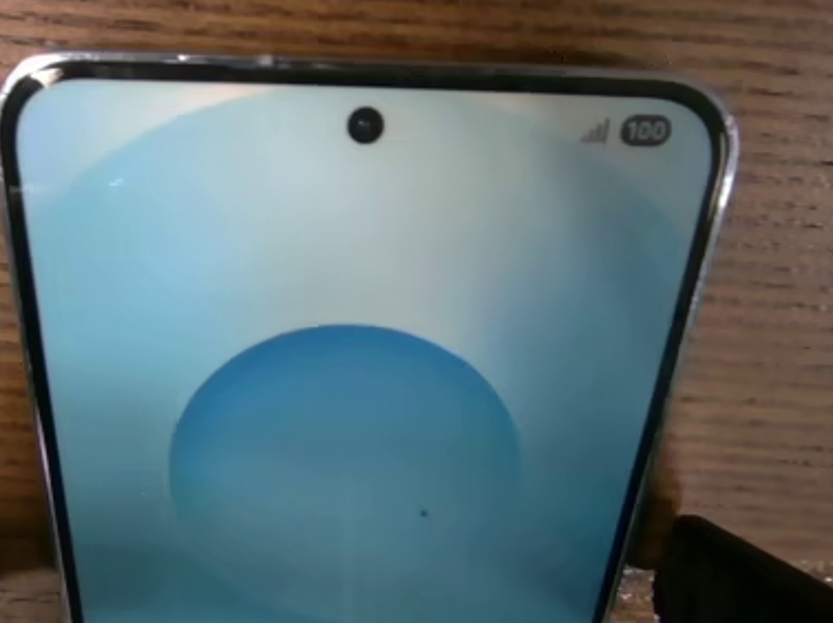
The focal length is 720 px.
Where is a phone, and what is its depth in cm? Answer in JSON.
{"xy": [359, 257], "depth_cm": 7.4}
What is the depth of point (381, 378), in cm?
7.9
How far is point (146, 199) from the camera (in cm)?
7.2
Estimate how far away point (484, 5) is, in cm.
7.2
